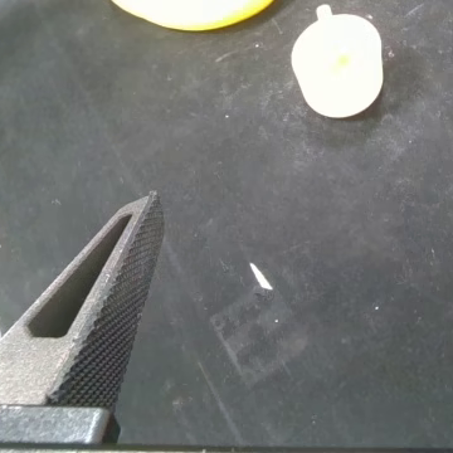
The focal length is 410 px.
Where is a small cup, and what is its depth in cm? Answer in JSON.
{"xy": [340, 67], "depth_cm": 25.4}
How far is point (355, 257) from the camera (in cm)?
24.9
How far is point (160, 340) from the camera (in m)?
0.271
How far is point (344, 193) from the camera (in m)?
0.264
